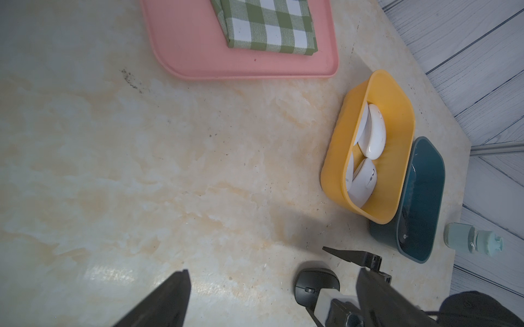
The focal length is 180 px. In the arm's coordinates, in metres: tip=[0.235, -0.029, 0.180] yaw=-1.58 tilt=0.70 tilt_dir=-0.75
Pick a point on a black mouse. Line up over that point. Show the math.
Black mouse: pixel (313, 278)
Where the gripper would land: (204, 216)
Offset right in the image ≈ 0.172 m
Offset up in the image ≈ -0.111 m
Image right, in the arm's axes = (cos(yaw), sin(yaw)) = (cos(-1.58), sin(-1.58)) = (-0.009, -1.000)
Image up, in the arm's axes = (-sin(yaw), cos(yaw)) = (1.000, -0.009)
Move = offset right · image right + offset up · image up = 0.172 · (-0.009, -1.000) + (-0.111) · (1.000, -0.009) = (-0.113, -0.171) m
Target = tip + move = (0.235, -0.029) + (-0.113, -0.171) = (0.122, -0.200) m
Length of the move = √((-0.113)² + (-0.171)²) = 0.205 m
Already lined up (within 0.02 m)? 0.205 ≥ 0.02, so no
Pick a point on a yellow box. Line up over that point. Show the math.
Yellow box: pixel (379, 91)
Where the gripper would land: (204, 216)
Offset right in the image ≈ 0.310 m
Offset up in the image ≈ 0.200 m
Image right, in the arm's axes = (cos(yaw), sin(yaw)) = (cos(-1.58), sin(-1.58)) = (-0.009, -1.000)
Image up, in the arm's axes = (-sin(yaw), cos(yaw)) = (1.000, -0.009)
Move = offset right · image right + offset up · image up = 0.310 · (-0.009, -1.000) + 0.200 · (1.000, -0.009) = (0.197, -0.312) m
Target = tip + move = (0.235, -0.029) + (0.197, -0.312) = (0.432, -0.341) m
Length of the move = √(0.197² + (-0.312)²) = 0.369 m
Already lined up (within 0.02 m)? 0.369 ≥ 0.02, so no
